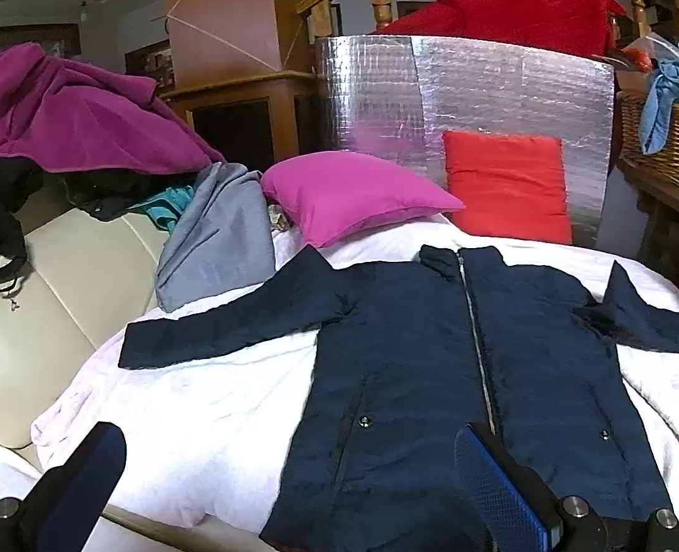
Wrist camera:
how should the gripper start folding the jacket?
Pinch one sleeve near the cuff and fold it in across the body, without snagging the zipper.
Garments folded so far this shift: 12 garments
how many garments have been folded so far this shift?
12 garments have been folded so far this shift.
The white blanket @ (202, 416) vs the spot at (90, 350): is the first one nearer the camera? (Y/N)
Y.
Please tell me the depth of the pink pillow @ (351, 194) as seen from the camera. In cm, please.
The camera depth at the pink pillow @ (351, 194) is 77.8 cm.
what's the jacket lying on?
It's lying on a white sheet or blanket.
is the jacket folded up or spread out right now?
It's spread out flat with the sleeves out to the sides.
